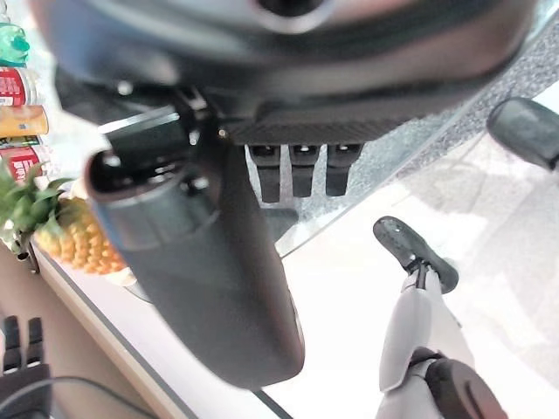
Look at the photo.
The spot at column 412, row 66 is how far from the camera? I need it in cm. Format: JSON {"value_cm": 4.8}
From where the camera is, is the spot at column 474, row 124 the more distant one compared to the spot at column 412, row 330? Format: JSON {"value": true}
Say the depth of the spot at column 57, row 127. I need it in cm. Format: JSON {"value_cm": 46.9}
If I'm looking through this camera, how far away is the spot at column 458, row 344? I need it in cm. Format: JSON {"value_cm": 30.2}
